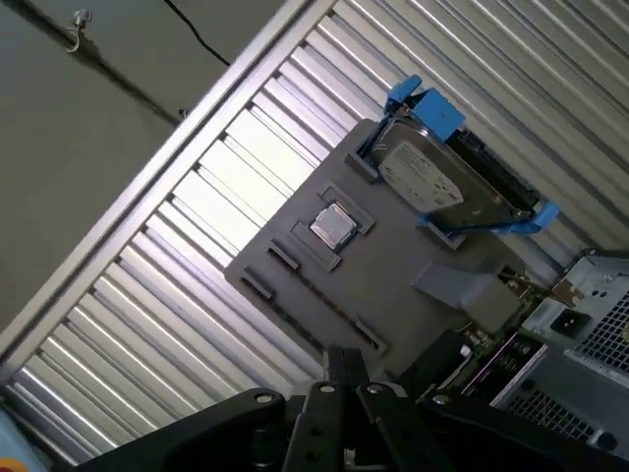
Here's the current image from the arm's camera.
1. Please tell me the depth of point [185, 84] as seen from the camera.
114.0 centimetres
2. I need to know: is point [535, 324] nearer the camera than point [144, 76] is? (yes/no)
yes
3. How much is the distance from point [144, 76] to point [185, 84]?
12.1 centimetres
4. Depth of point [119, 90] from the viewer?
113.3 centimetres
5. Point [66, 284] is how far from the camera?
37.8 centimetres
